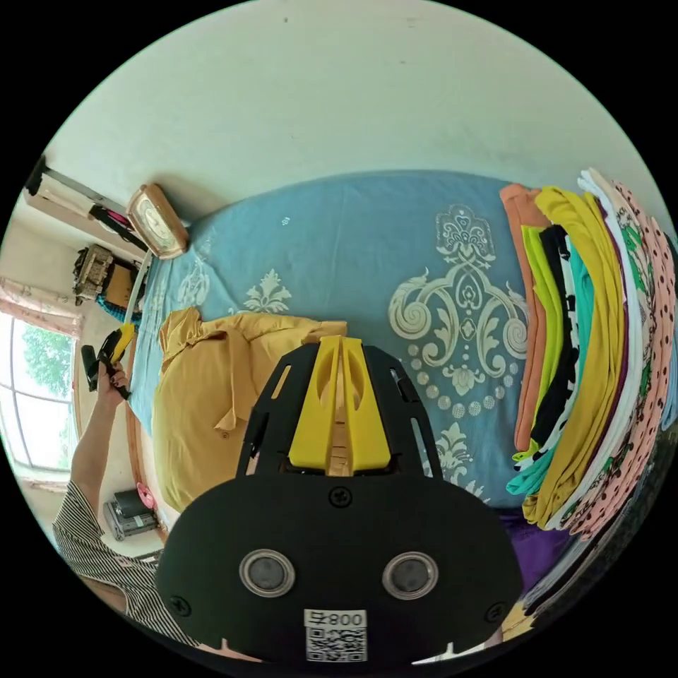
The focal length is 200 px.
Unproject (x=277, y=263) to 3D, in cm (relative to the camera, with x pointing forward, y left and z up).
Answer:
(44.4, 15.1, 20.0)

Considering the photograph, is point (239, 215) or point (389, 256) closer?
point (389, 256)

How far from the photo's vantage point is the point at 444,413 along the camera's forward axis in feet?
0.913

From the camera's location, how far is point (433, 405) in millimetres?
287

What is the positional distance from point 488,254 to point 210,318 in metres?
0.711

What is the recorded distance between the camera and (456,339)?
289 mm

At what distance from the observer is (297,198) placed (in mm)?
458

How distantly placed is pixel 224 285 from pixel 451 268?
584 millimetres

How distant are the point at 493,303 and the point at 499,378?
0.416ft

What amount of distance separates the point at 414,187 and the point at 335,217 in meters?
0.197

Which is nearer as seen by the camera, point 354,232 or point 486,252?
point 486,252

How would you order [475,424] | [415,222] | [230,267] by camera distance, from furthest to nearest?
[230,267], [415,222], [475,424]

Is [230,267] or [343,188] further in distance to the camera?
[230,267]

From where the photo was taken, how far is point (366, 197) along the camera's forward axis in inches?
14.94

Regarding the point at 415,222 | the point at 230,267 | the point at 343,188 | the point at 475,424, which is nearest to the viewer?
the point at 475,424

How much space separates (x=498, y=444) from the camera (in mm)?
233

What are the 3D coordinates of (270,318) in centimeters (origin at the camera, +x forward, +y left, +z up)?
(40.5, 15.0, 5.9)

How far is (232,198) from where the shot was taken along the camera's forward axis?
1.869 ft

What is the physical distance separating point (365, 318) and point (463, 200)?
13.62 inches

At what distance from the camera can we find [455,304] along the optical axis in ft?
0.972

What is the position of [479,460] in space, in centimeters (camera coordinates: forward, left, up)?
(24.1, -22.8, -18.8)

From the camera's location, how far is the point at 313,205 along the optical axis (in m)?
0.431

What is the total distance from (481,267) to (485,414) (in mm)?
252
